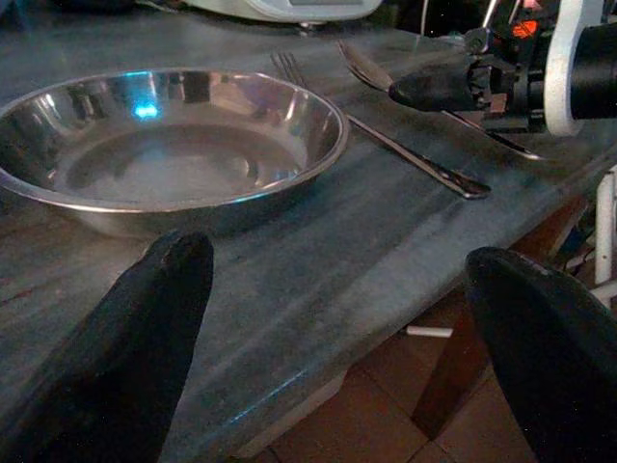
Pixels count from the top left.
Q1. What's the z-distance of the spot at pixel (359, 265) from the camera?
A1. 16.0 centimeters

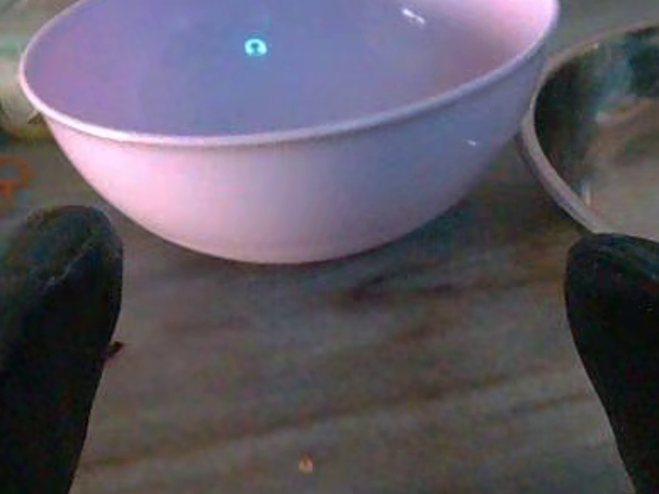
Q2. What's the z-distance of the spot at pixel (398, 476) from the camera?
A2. 14.2 centimeters

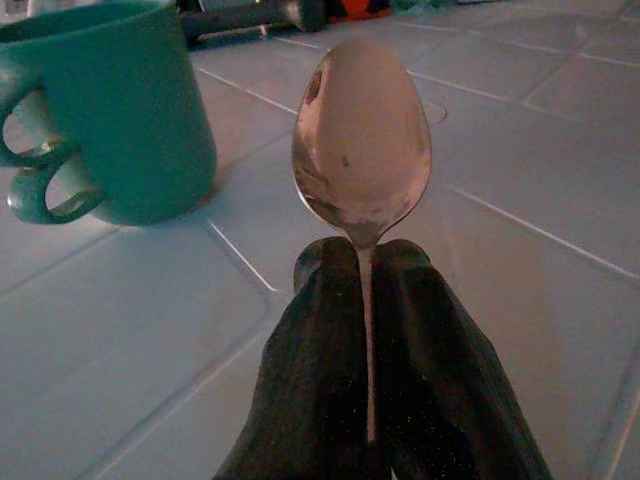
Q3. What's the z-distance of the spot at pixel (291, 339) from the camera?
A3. 6.5 centimeters

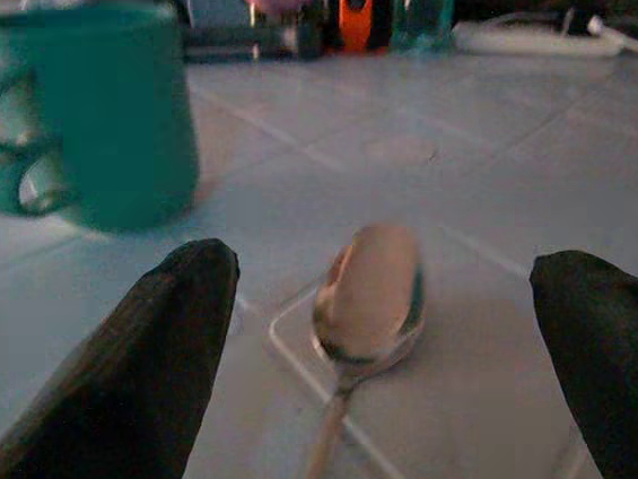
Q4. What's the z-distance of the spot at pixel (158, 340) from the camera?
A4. 6.7 centimeters

